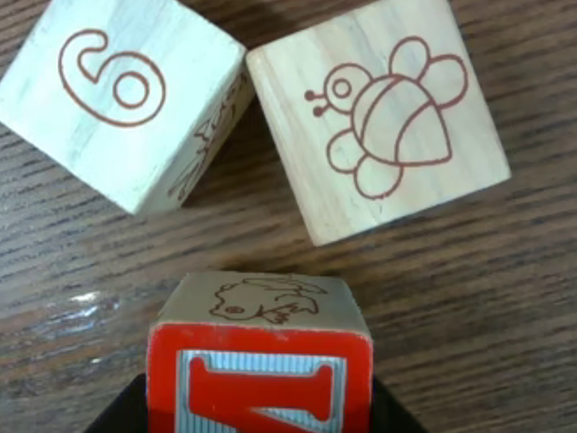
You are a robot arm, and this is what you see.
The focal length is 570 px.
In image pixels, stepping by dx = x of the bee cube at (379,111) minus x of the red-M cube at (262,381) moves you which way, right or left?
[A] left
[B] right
[B] right
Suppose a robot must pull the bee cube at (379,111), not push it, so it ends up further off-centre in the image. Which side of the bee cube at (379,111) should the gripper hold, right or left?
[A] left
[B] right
[B] right
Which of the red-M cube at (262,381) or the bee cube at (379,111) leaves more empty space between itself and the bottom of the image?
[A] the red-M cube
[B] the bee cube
[B] the bee cube
